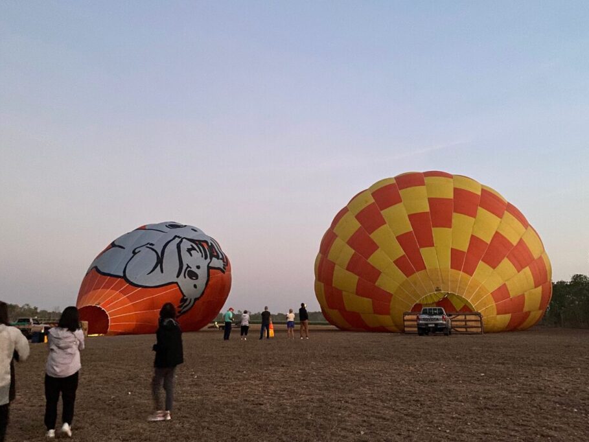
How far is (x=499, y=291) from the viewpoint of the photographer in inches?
740

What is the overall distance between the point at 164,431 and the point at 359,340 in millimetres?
11946

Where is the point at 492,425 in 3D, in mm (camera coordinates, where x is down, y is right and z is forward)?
(2291, 2221, 5794)

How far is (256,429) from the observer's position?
5789mm

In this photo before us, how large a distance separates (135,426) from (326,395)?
111 inches

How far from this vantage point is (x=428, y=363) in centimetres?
1082

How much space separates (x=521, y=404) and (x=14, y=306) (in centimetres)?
8421

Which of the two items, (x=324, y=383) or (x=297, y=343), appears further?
(x=297, y=343)

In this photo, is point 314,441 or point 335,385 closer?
point 314,441

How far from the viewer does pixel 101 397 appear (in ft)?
25.6

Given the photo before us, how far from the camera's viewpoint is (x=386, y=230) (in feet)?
64.8

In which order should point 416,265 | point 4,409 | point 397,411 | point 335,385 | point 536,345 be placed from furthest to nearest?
point 416,265 > point 536,345 > point 335,385 > point 397,411 > point 4,409

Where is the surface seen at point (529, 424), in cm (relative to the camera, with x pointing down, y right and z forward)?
(229, 263, 580)

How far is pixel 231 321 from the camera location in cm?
2143

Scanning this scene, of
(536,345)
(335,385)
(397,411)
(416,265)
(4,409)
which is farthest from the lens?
(416,265)

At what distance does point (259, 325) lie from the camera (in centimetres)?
4285

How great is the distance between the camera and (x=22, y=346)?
4672 mm

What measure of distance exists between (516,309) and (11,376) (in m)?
18.9

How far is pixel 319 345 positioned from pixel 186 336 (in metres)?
8.34

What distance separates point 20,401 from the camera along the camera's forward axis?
7528 millimetres

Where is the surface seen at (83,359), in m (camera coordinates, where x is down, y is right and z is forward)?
(3.45, -5.24, 12.78)

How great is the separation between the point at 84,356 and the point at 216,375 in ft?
17.4

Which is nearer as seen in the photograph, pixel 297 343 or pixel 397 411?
pixel 397 411
